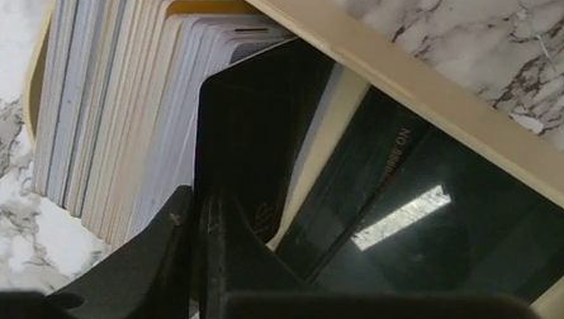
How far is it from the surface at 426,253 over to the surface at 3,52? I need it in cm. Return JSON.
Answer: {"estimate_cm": 19.4}
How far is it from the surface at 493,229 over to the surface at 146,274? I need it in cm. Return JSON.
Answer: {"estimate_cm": 12.5}
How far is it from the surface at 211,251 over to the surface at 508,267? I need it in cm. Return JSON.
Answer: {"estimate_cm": 11.6}
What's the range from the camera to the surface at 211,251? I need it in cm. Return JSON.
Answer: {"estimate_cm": 9.8}
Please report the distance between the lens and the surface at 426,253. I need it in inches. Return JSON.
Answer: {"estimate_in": 7.3}
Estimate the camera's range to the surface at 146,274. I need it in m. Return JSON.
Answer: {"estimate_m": 0.085}
